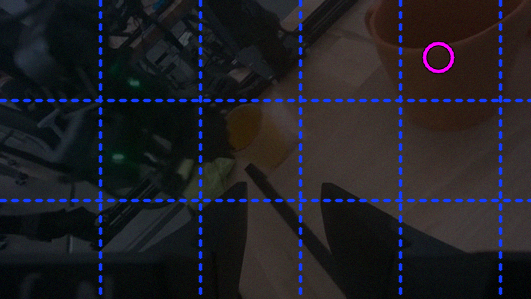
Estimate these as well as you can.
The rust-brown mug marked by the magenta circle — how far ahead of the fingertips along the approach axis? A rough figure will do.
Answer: ~70 millimetres
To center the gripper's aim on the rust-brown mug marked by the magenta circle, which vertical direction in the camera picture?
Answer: Up
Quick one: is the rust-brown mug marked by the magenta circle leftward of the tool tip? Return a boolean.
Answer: False
